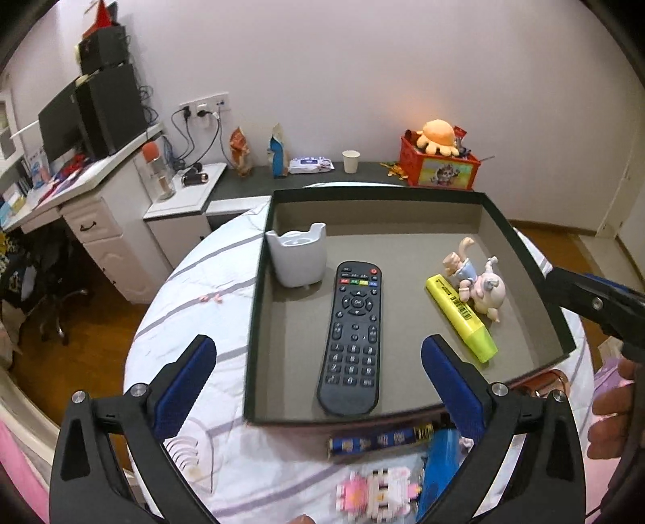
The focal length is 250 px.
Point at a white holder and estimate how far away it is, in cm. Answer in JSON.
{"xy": [298, 258], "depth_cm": 21.8}
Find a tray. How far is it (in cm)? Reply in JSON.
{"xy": [524, 258], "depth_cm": 20.3}
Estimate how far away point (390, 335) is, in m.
0.21
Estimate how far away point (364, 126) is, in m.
0.98
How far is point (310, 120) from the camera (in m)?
0.96
